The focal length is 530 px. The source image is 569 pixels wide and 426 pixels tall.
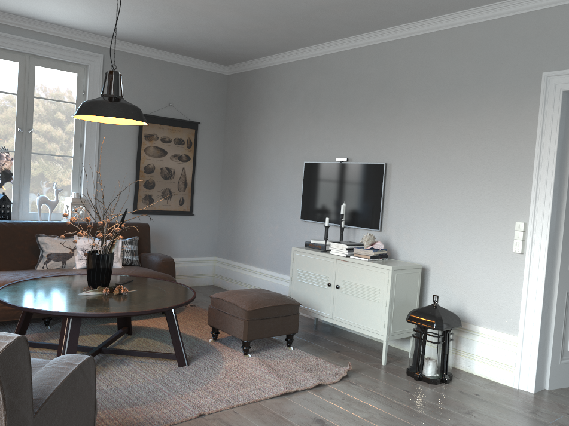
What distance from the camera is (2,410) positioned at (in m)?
1.52

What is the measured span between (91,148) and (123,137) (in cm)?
39

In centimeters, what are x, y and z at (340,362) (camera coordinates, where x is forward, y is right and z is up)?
(401, 42, -113)

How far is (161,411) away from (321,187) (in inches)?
114

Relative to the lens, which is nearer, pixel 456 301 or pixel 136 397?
pixel 136 397

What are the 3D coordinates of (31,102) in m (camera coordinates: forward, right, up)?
(5.26, -2.51, 1.10)

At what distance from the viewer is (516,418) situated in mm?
3203

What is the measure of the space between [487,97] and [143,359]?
316 cm

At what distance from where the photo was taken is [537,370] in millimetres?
3658

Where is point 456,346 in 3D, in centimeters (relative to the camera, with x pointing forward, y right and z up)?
(408, 132, -103)

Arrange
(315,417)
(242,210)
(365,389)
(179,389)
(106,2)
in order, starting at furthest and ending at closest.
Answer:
(242,210)
(106,2)
(365,389)
(179,389)
(315,417)

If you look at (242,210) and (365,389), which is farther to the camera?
(242,210)

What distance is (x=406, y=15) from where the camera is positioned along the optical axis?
4255 millimetres

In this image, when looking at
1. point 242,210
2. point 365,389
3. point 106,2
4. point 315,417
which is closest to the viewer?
point 315,417

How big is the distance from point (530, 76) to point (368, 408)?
8.29ft

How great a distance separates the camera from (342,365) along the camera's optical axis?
395cm

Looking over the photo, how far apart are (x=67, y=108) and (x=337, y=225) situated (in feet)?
9.96

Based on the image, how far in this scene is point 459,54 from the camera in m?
4.17

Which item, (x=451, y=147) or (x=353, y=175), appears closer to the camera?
(x=451, y=147)

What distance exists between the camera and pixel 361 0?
401 cm

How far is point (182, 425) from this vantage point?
9.17ft

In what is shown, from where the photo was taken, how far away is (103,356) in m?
3.72

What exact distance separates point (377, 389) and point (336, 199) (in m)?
2.05
